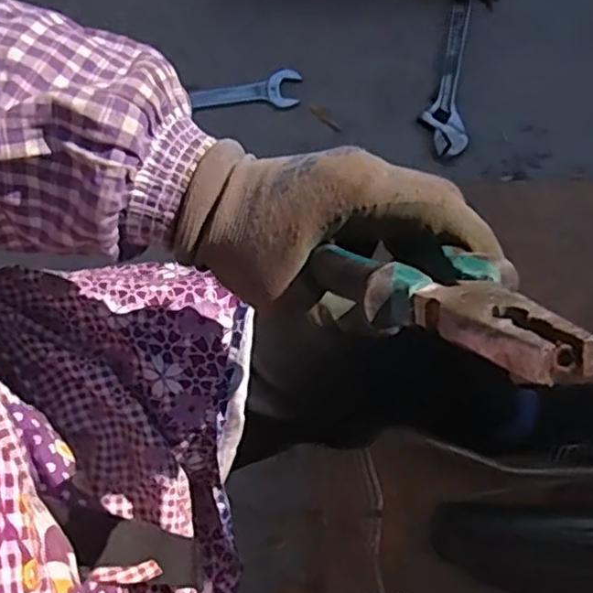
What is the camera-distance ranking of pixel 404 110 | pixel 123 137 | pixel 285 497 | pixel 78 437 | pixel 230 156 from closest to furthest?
pixel 123 137
pixel 230 156
pixel 78 437
pixel 285 497
pixel 404 110

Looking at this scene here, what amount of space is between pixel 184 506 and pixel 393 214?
0.270 m

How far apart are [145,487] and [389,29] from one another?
2.736 ft

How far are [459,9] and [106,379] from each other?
875 mm

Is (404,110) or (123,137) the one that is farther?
(404,110)

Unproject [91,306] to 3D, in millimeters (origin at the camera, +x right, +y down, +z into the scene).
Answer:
(-142, 7, 456)

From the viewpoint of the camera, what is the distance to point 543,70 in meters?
1.038

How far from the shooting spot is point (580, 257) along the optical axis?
3.121 ft

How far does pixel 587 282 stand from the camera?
94.4cm

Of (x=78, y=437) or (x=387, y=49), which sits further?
(x=387, y=49)

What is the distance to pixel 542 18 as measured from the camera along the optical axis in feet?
3.477

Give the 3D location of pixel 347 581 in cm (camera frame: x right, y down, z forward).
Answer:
(6.3, 35.7, 84.1)

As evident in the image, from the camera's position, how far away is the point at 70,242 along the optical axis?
328 mm

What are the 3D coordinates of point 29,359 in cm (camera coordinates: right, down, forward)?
(-18.1, 4.2, 44.7)

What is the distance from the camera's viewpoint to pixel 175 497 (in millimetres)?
447

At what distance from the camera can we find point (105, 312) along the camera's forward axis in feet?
1.491

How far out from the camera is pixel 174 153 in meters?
0.318

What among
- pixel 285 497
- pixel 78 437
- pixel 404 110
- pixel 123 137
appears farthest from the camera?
pixel 404 110

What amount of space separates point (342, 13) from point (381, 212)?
33.01 inches

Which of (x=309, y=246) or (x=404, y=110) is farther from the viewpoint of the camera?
(x=404, y=110)

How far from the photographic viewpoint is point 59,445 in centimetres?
38.3

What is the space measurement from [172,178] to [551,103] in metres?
0.872

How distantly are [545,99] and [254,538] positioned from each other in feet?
2.512
